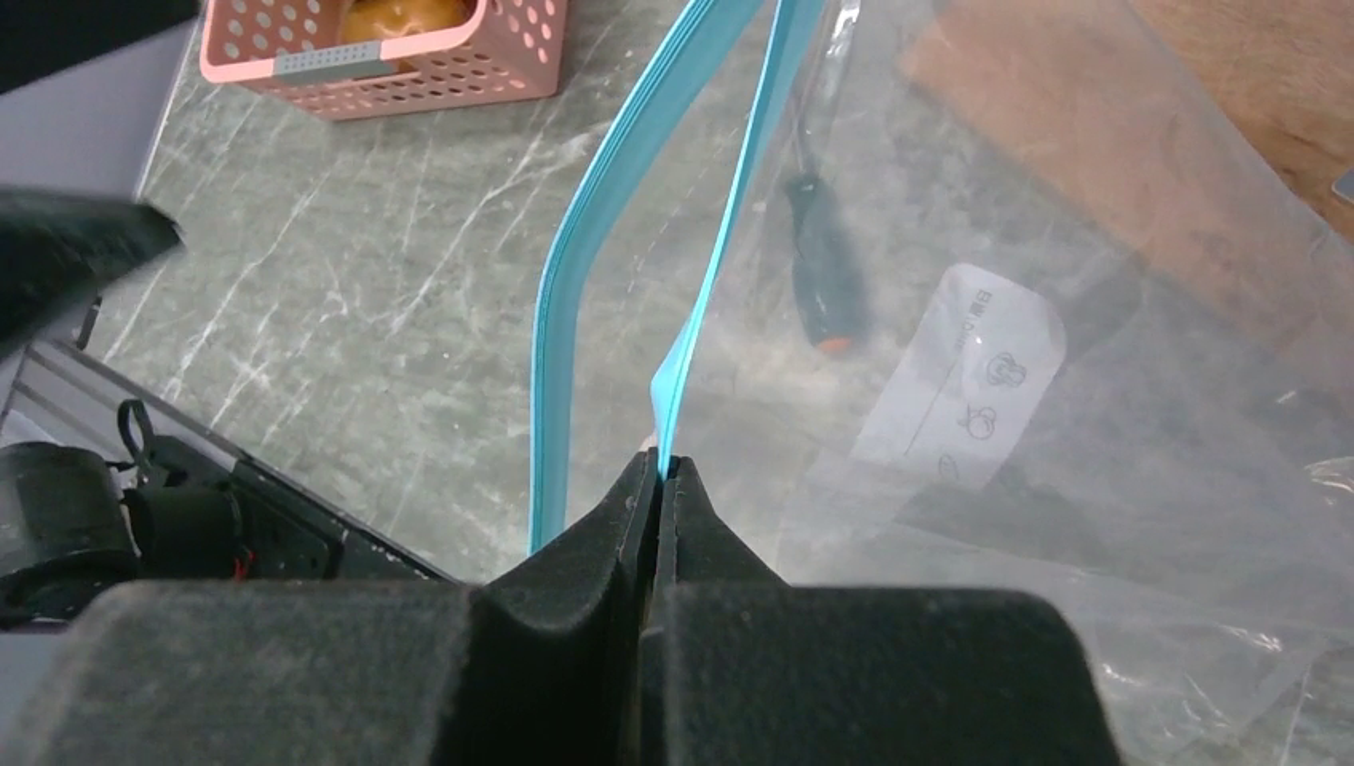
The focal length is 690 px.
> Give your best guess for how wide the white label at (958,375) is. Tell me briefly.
The white label at (958,375) is approximately 6.0 centimeters in width.
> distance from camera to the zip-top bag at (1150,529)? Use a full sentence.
The distance from the camera to the zip-top bag at (1150,529) is 28.1 centimeters.
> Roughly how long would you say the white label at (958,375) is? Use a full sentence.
The longest side of the white label at (958,375) is approximately 9.6 centimeters.
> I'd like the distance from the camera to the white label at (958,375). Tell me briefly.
The depth of the white label at (958,375) is 31.5 centimeters.
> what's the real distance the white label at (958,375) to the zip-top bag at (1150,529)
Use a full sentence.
The zip-top bag at (1150,529) lies at a distance from the white label at (958,375) of about 9.7 centimeters.
